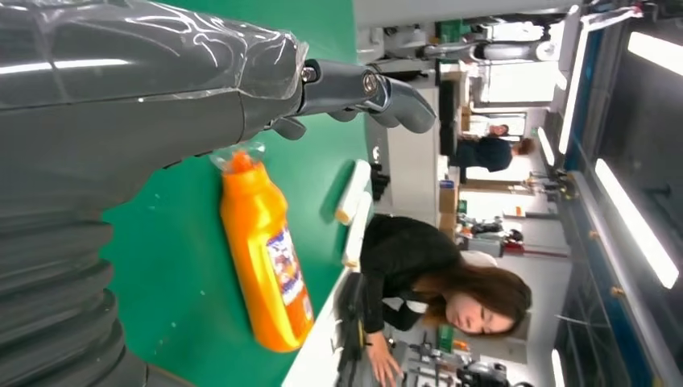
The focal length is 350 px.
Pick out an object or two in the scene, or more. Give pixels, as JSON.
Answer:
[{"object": "bottle", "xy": [266, 258]}]

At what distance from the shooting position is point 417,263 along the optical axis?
97.8cm

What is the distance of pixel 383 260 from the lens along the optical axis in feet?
3.18
